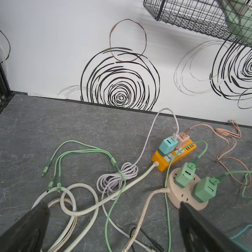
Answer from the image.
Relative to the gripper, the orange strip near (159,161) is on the right.
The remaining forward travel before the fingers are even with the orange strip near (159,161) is 25.3 centimetres.
